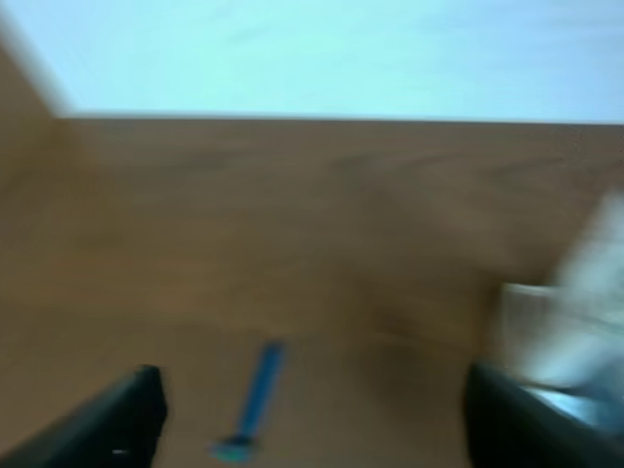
Estimate the distance from the camera to the spot at column 16, row 133. No need to be exact.
Answer:
0.67 meters
I want to know how far the spot at column 588, row 141 is from the camera. No need to be exact.
Answer:
0.55 meters
Would you say the spot at column 402, row 229 lies more than 0.8 meters from where the camera is?
Answer:
no
How far into the scene is the spot at column 547, row 99, counting from the camera? No need to be exact.
Answer:
0.55 meters
What's the distance from my viewpoint to the spot at column 173, row 359? No need to be exact.
Answer:
0.45 meters
Tell me how far into the scene the spot at column 450, row 92 sits, measured from the camera. No need to be exact.
Answer:
0.57 meters
Measure the spot at column 173, row 359 to the spot at column 402, row 229, straight line. No need to be exact.
Answer:
0.30 meters
Depth of the spot at column 551, row 34 from the viewer? No need to be exact.
Answer:
0.48 meters
